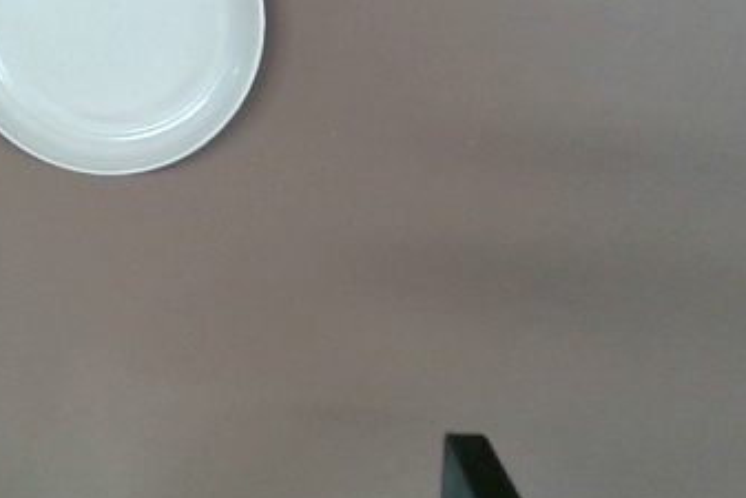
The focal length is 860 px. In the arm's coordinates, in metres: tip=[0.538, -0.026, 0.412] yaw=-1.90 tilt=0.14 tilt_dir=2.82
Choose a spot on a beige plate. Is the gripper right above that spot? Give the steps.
Beige plate: pixel (105, 14)
Going straight down, the gripper lands at: (231, 78)
Gap right in the image ≈ -0.079 m
Gap up in the image ≈ 0.041 m
Image right, in the arm's axes = (cos(yaw), sin(yaw)) = (cos(-1.90), sin(-1.90)) = (-0.323, -0.946)
Image up, in the arm's axes = (-sin(yaw), cos(yaw)) = (0.946, -0.323)
Move = gap right · image right + gap up · image up = -0.079 · (-0.323, -0.946) + 0.041 · (0.946, -0.323) = (0.064, 0.061) m
Goal = tip + move = (0.538, -0.026) + (0.064, 0.061) = (0.602, 0.035) m
Distance to move = √(0.064² + 0.061²) = 0.088 m
Lined up (within 0.02 m)? 0.088 ≥ 0.02, so no
